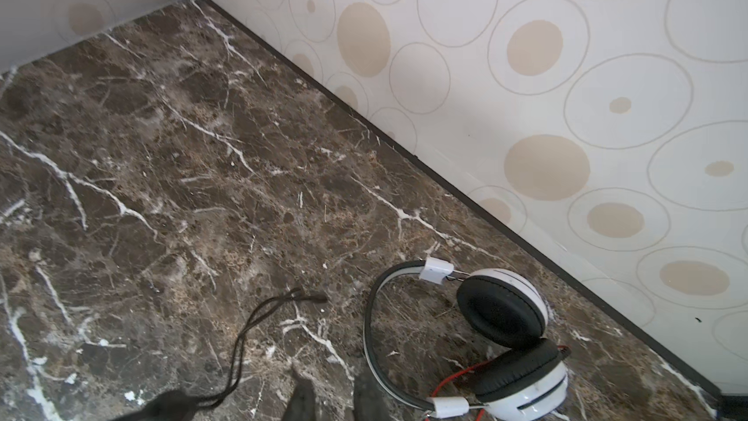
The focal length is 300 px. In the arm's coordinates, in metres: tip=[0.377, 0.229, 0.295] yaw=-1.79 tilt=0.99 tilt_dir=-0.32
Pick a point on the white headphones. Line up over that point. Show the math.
White headphones: pixel (519, 385)
Where the gripper would land: (294, 397)
Gap right in the image: about 0.220 m
Gap up in the image: about 0.009 m
Image right, in the arm's axes = (cos(yaw), sin(yaw)) = (cos(-1.79), sin(-1.79)) = (-0.217, -0.976)
Image up, in the arm's axes = (-sin(yaw), cos(yaw)) = (0.976, -0.217)
Move = gap right * image right + gap up * image up = 0.220 * (-0.217, -0.976) + 0.009 * (0.976, -0.217) = (-0.039, -0.217) m
New position = tip + move = (0.377, 0.229) + (-0.039, -0.217) = (0.338, 0.012) m
Distance to move = sqrt((-0.039)^2 + (-0.217)^2) = 0.220 m
Lined up already (within 0.02 m)? 0.220 >= 0.02, so no
